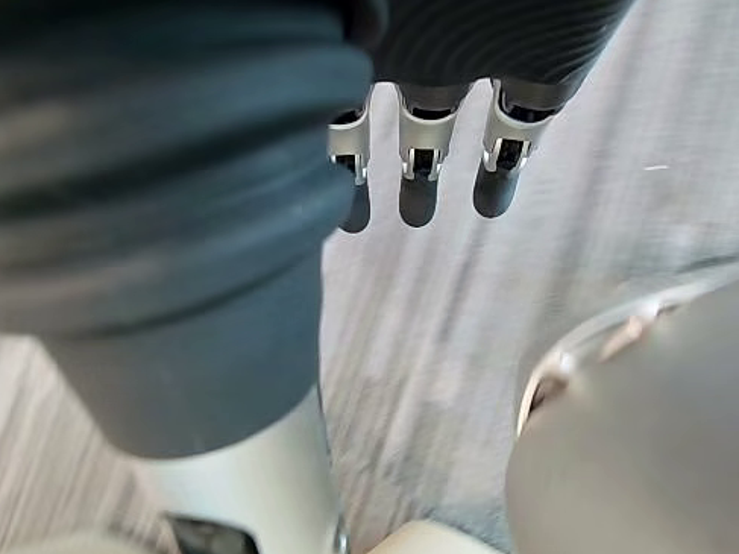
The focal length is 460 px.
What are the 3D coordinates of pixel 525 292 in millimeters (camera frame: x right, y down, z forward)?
(192, 19, 557)

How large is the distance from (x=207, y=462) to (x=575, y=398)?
0.18 meters

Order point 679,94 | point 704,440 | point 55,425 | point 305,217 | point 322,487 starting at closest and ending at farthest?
point 305,217, point 322,487, point 704,440, point 679,94, point 55,425

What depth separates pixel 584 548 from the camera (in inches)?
6.71

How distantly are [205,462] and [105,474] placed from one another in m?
0.90

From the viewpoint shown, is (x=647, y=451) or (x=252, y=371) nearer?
(x=252, y=371)

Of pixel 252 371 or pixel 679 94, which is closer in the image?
pixel 252 371

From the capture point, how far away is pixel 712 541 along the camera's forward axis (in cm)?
14.7

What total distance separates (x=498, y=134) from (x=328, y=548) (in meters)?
0.12

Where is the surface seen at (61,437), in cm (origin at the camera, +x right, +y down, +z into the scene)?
(-55.0, 28.7, 85.4)

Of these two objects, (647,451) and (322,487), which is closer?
(322,487)

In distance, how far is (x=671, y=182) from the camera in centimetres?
50.5

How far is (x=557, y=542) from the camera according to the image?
0.18m

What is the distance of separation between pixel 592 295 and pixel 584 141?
18.7 centimetres

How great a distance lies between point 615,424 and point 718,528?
0.163ft

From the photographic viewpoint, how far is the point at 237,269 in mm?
59

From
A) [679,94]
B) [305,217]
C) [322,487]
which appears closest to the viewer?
[305,217]

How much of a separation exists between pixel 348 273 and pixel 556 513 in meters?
0.49

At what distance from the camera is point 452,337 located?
0.59 meters

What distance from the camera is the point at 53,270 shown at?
5.4 cm

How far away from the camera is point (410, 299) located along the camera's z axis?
61.4 cm

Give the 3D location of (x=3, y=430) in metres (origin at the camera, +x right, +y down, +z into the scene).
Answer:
(-0.704, 0.295, 0.921)

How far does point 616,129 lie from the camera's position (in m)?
0.53
